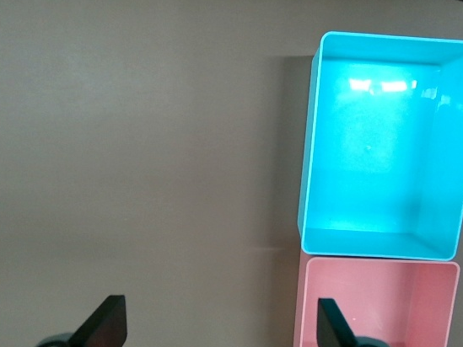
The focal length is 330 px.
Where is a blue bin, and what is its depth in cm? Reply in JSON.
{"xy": [396, 102], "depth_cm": 55.4}
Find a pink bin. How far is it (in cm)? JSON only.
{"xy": [392, 301], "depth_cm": 61.7}
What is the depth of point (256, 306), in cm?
62.2
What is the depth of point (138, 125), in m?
0.56
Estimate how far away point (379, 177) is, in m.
0.58
